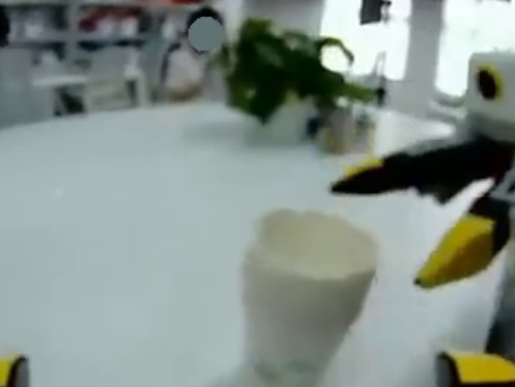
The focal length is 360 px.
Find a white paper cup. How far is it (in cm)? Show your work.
Pixel: (312, 263)
Opposite edges: (244, 294), (366, 294)
Span in the image = 366 - 244 = 122 px
Physical span ≈ 6.4 cm
Distance from the camera = focal length · physical span / span in the image = 360 · 6.4 / 122 = 18.9 cm
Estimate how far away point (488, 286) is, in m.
0.33
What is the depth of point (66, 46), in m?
4.47
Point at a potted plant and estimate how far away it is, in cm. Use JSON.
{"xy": [278, 79], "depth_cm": 76.1}
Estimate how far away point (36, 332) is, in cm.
25.1
